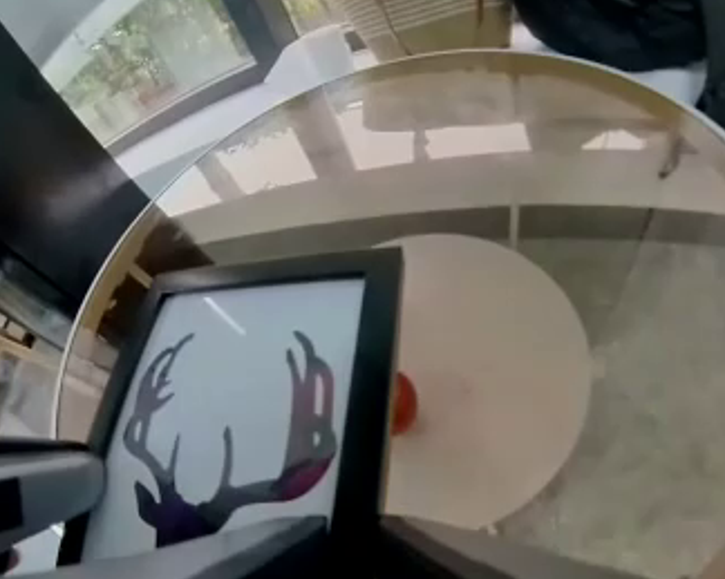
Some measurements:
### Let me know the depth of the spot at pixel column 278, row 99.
roughly 66.0 cm

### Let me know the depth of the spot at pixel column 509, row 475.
roughly 28.6 cm

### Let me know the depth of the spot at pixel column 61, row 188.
roughly 58.2 cm

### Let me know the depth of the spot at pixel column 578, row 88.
roughly 29.4 cm

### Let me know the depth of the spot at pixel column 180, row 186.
roughly 40.1 cm

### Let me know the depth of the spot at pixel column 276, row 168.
roughly 46.5 cm

